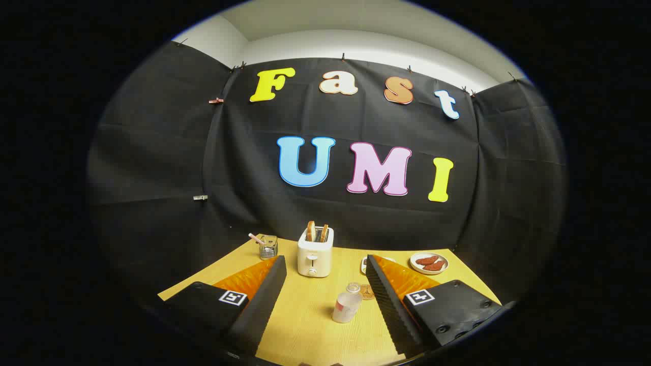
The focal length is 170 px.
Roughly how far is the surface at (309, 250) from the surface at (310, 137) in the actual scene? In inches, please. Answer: It's about 24.7 in.
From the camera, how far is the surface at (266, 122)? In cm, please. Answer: Roughly 81.2 cm from the viewpoint.
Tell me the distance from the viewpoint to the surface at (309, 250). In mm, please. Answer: The camera is 488 mm from the surface at (309, 250).
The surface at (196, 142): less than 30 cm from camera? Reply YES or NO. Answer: NO
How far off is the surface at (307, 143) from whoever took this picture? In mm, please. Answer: Roughly 825 mm.
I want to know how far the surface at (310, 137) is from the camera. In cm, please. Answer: 82.2 cm or so.
